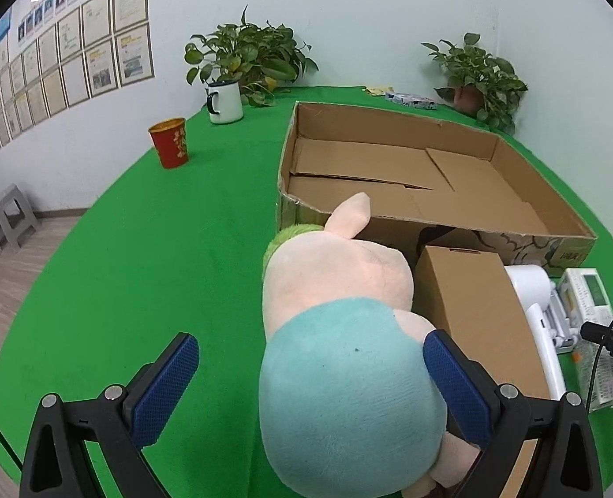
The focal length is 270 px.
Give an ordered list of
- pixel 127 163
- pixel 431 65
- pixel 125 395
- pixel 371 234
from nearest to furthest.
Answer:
pixel 125 395 < pixel 371 234 < pixel 431 65 < pixel 127 163

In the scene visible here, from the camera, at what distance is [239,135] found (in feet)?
2.139

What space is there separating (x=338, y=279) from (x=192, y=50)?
113.3cm

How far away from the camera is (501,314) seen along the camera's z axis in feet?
0.618

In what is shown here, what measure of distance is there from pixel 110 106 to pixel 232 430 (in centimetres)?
205.6

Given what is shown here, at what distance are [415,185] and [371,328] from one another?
382 mm

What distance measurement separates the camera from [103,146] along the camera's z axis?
1.498 metres

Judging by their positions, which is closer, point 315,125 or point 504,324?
point 504,324

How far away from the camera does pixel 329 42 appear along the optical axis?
1106 mm

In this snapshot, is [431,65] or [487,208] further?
[431,65]

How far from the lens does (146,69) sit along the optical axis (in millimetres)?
1175

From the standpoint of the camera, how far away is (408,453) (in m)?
0.094

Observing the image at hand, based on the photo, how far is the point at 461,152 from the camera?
1.964ft

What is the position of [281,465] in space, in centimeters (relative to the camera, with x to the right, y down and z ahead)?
(-1.3, 10.9, 10.4)

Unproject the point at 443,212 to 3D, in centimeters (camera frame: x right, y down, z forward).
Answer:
(21.7, -5.9, 38.8)

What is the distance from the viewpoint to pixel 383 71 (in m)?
1.185

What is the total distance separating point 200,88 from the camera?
4.218 feet

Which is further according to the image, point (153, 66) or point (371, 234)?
point (153, 66)

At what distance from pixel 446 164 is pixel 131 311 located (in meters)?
0.626

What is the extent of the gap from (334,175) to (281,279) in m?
0.320

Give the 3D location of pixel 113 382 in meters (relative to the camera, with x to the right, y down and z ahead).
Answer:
(-0.196, 0.134, 0.197)

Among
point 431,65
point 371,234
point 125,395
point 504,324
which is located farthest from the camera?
point 431,65

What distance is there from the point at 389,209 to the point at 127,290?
1.247 feet
